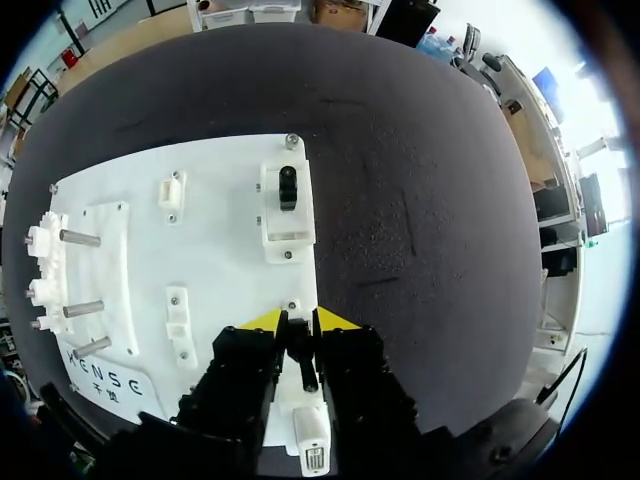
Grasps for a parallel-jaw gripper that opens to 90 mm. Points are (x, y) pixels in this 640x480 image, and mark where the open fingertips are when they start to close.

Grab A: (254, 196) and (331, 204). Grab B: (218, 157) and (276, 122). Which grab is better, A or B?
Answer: A

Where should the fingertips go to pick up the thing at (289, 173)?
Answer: [[267, 251], [312, 150]]

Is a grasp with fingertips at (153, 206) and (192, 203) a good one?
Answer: Yes

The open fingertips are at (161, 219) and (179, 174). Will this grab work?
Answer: Yes

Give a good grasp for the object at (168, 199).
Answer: [[153, 198], [194, 196]]

